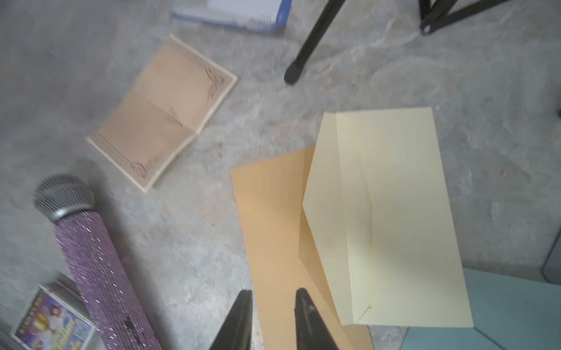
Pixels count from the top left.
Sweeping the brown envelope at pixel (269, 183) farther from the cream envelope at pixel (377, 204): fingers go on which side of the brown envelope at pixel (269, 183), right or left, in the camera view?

right

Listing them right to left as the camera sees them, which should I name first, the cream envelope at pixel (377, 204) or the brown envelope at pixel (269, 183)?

the cream envelope

